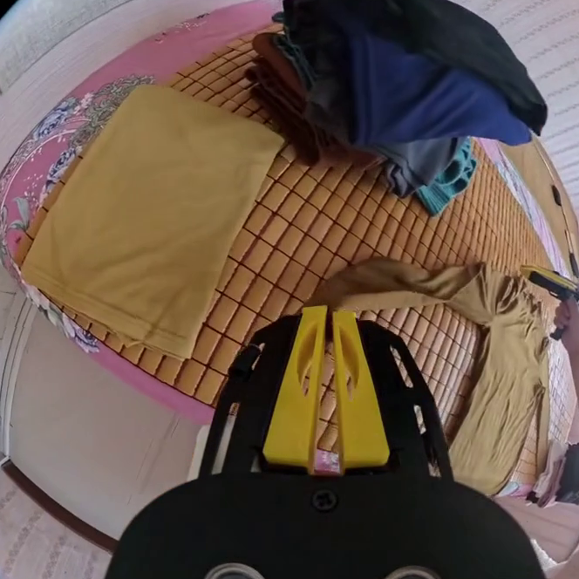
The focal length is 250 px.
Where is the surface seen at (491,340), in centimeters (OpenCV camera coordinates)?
(37.4, 9.2, 35.0)

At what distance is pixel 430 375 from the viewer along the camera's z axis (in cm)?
30.4

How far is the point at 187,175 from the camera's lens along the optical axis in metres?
0.249

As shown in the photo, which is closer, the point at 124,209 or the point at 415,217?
the point at 124,209

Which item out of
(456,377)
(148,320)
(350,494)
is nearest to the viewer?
(350,494)

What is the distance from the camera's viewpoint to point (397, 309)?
0.994ft

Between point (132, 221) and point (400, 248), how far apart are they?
333 millimetres

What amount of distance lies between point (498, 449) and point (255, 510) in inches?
24.21

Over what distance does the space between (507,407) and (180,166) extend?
715mm

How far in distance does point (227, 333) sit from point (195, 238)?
0.333 feet

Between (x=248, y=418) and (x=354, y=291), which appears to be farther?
(x=354, y=291)

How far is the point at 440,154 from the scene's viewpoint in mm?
246

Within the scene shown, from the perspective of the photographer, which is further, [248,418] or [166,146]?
[166,146]

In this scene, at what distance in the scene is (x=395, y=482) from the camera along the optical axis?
4.2cm

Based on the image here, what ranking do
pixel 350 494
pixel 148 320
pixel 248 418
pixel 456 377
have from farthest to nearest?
pixel 456 377, pixel 148 320, pixel 248 418, pixel 350 494

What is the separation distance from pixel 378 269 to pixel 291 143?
0.651 feet

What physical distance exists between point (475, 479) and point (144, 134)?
0.780m

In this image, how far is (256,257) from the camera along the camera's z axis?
266mm

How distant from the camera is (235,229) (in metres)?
0.261

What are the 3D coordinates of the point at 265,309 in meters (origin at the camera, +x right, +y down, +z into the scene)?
(-0.026, 0.021, 0.260)

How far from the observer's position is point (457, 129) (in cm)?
19.7

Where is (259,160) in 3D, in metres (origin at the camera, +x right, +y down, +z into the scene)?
(-0.040, -0.152, 0.272)

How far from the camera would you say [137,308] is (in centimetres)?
21.6
